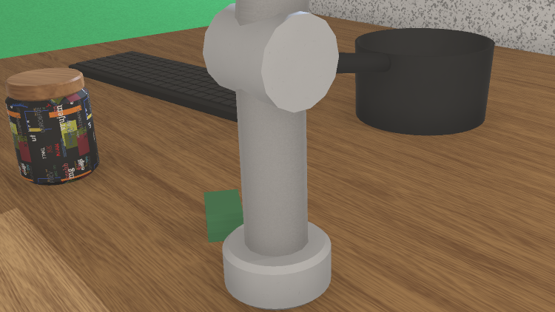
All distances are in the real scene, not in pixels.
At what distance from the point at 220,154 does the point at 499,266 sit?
1.097 feet

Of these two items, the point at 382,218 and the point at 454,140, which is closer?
the point at 382,218

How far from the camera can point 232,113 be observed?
77.8 centimetres

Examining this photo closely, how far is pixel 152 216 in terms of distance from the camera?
0.551 metres

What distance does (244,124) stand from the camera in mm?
388

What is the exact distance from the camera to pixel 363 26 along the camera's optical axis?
4.455 feet

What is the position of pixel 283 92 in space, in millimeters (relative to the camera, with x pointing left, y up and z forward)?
(-4, 37, 360)

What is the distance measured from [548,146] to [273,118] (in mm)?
424

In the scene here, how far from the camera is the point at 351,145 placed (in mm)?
695

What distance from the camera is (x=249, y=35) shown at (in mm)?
357

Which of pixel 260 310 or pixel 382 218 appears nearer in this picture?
pixel 260 310

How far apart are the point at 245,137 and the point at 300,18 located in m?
0.085

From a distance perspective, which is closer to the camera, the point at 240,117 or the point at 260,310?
the point at 240,117

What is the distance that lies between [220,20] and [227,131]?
37.0 cm

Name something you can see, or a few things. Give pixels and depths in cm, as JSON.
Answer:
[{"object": "pot", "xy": [420, 80], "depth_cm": 69.1}, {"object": "block", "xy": [222, 214], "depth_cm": 49.7}, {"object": "keyboard", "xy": [163, 81], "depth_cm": 91.0}, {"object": "jar", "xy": [52, 126], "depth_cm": 59.2}]

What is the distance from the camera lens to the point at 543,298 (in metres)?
0.419

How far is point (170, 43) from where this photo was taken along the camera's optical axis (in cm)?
124.4

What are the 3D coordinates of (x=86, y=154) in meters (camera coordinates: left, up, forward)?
(0.194, 0.002, 0.624)
